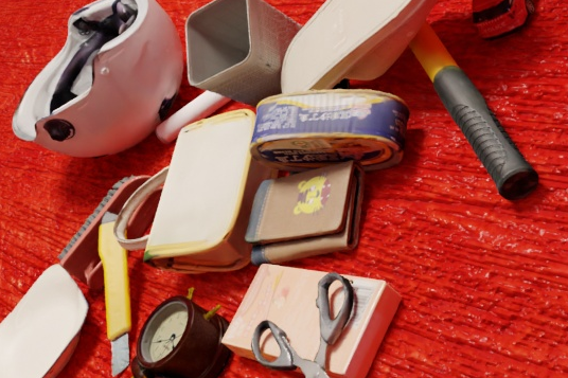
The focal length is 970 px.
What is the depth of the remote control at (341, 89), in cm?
96.9
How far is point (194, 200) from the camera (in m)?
0.977
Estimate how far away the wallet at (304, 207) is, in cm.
89.9
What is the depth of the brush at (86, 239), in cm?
110.9
